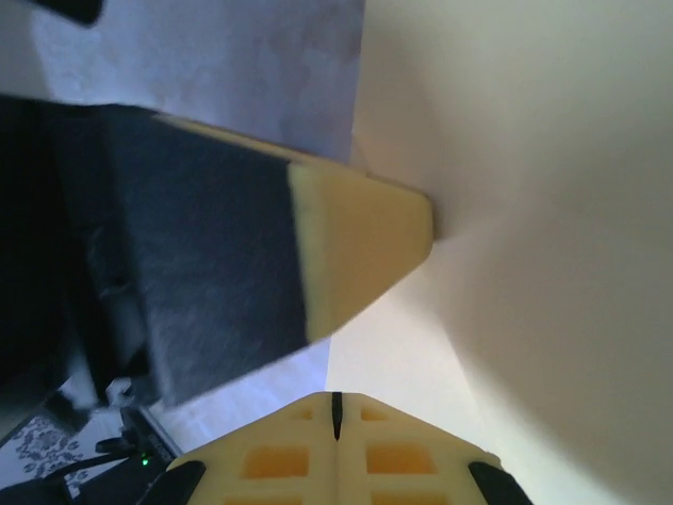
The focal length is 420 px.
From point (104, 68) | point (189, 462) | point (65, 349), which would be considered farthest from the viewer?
point (104, 68)

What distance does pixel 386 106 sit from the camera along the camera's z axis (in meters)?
0.104

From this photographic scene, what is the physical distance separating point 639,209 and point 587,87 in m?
0.023

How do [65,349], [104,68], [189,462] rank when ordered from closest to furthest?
1. [189,462]
2. [65,349]
3. [104,68]

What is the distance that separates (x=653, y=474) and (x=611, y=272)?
0.135 feet

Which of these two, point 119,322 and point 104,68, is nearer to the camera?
point 119,322

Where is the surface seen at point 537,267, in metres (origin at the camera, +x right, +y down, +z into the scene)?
(0.042, 0.003, 0.087)

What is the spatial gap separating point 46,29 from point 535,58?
356mm

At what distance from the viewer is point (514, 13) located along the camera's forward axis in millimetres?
78

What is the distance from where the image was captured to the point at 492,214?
91 mm

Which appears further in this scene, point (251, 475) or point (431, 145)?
point (431, 145)

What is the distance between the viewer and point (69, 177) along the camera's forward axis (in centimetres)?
7.6

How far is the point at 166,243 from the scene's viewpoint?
0.074 meters

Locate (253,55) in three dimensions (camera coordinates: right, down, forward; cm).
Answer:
(-2.7, -6.4, 13.7)

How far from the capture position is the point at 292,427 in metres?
0.074

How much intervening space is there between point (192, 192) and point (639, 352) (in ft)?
0.284

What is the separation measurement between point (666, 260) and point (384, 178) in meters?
0.063

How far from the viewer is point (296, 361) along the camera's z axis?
16.7 centimetres

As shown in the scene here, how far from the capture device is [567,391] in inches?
3.50

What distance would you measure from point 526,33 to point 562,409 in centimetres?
7.8

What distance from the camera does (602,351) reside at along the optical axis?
0.082 meters

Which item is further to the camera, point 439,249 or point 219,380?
point 439,249

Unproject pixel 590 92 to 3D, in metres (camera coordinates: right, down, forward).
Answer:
(0.044, -0.028, 0.072)
